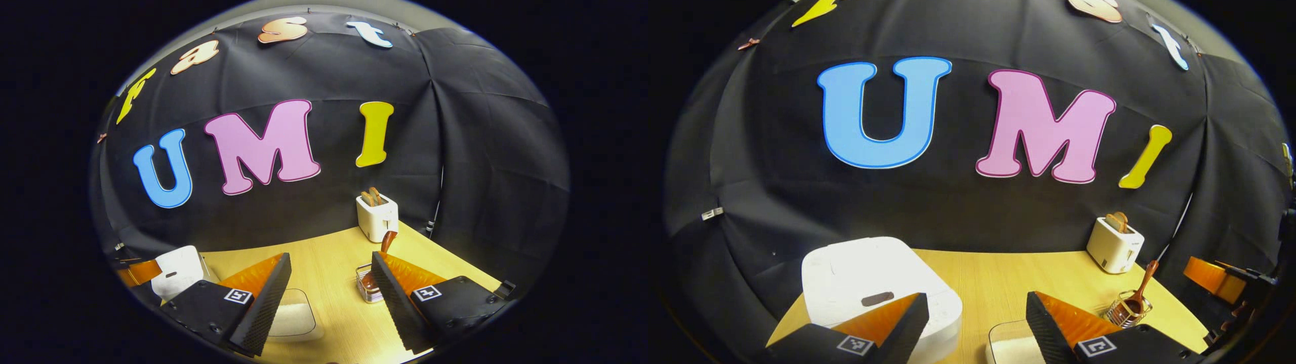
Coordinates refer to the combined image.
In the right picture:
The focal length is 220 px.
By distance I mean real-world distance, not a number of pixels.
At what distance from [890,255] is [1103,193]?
0.647m

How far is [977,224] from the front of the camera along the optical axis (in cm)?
62.2

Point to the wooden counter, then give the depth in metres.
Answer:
(980, 276), 0.575 metres

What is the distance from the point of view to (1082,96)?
0.448 metres

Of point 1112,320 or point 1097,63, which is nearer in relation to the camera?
point 1112,320

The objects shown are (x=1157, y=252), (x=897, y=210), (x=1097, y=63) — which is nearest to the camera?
(x=1097, y=63)

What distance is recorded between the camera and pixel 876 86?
0.418 m

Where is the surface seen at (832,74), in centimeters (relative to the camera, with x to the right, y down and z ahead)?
(-34.7, -31.6, 38.2)

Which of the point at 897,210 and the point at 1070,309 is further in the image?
the point at 897,210

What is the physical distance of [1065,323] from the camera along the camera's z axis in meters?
0.081

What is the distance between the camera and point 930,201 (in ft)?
1.866

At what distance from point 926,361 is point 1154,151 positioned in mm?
882

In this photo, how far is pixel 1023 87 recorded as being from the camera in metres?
0.440

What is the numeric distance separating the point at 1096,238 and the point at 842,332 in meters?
0.824

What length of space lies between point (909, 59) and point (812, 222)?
0.643 m

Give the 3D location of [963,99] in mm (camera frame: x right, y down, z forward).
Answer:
(-18, -215, 453)

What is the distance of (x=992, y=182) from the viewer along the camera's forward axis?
55.4 centimetres

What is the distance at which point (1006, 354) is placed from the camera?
279 mm
